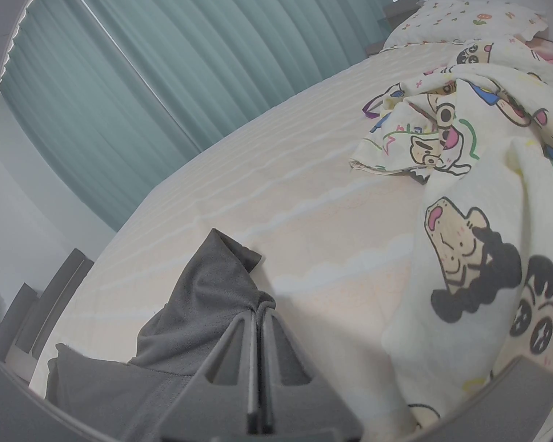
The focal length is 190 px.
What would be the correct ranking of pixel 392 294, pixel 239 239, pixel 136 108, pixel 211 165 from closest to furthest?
pixel 392 294
pixel 239 239
pixel 211 165
pixel 136 108

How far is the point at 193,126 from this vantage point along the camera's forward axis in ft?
3.861

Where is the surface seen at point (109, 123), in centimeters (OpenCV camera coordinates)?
(-138.0, -82.1, 108.2)

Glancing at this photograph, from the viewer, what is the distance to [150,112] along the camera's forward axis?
1087mm

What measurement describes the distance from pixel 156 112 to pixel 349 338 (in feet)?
5.285

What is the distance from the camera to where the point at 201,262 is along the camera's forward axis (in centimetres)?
13.0

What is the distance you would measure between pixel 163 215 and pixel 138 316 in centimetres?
31.3

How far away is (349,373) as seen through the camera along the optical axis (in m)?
0.075

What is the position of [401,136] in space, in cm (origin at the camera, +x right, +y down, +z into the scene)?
(11.0, -7.2, 14.0)

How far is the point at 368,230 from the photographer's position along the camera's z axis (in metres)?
0.128

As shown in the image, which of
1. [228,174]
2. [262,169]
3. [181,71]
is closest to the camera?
[262,169]

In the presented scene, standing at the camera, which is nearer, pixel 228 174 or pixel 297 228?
pixel 297 228

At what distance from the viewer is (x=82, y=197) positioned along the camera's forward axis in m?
1.471

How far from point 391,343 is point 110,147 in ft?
6.699

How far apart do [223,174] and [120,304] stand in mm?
320

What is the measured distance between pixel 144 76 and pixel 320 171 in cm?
149.8

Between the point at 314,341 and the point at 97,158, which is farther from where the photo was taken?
the point at 97,158

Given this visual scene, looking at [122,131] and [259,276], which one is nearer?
[259,276]

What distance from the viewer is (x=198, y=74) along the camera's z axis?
0.957 m

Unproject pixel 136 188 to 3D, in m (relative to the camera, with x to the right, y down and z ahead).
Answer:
(-1.359, -0.317, 1.522)

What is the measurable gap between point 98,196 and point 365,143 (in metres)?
2.457

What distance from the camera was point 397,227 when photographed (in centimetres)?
11.4

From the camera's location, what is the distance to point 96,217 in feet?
5.443
